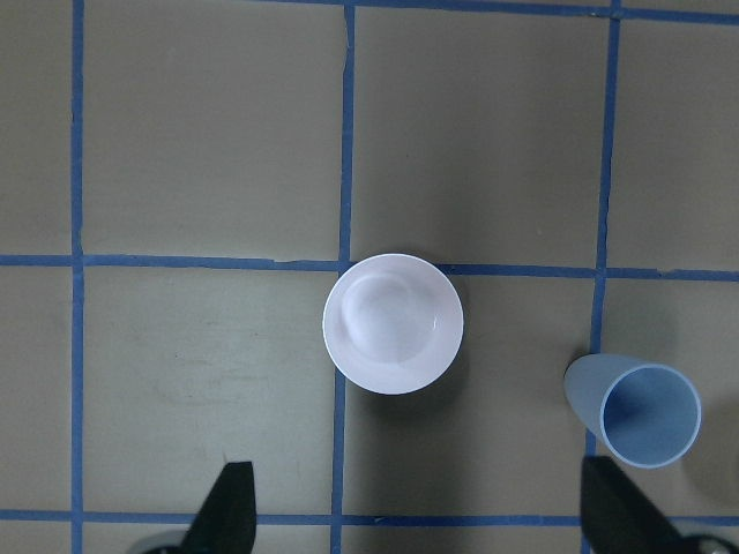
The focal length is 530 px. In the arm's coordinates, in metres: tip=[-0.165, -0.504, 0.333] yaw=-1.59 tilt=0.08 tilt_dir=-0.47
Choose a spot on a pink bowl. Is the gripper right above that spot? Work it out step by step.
Pink bowl: pixel (394, 323)
Spot straight below the gripper: (374, 327)
Error right in the image: about 0.019 m
Error up in the image: about 0.003 m
Image right, in the arm's axes = (cos(yaw), sin(yaw)) = (cos(-1.59), sin(-1.59)) = (-0.019, -1.000)
Image up, in the arm's axes = (-sin(yaw), cos(yaw)) = (1.000, -0.019)
Move = error right * image right + error up * image up = 0.019 * (-0.019, -1.000) + 0.003 * (1.000, -0.019) = (0.003, -0.019) m
Target = tip + move = (-0.165, -0.504) + (0.003, -0.019) = (-0.162, -0.523) m
Length of the move = sqrt(0.003^2 + (-0.019)^2) = 0.019 m
Lined up (within 0.02 m)? 0.019 < 0.02, so yes
